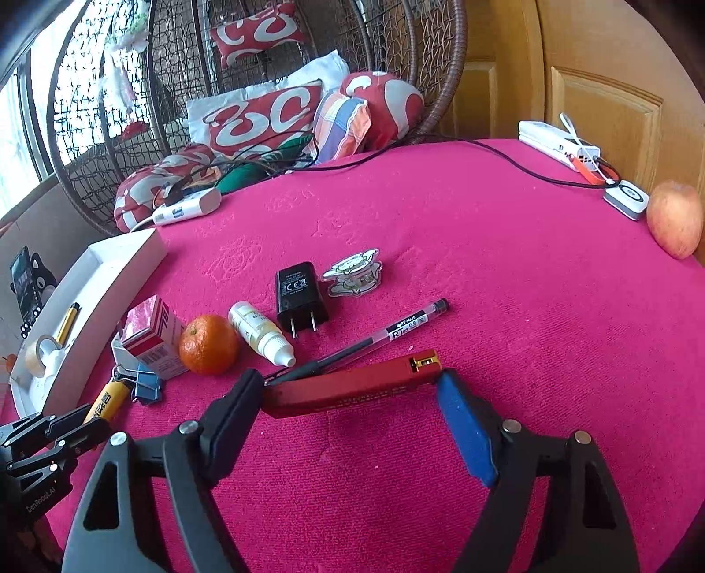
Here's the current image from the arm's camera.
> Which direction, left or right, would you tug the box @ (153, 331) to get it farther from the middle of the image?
left
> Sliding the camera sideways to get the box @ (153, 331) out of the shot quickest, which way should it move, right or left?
right
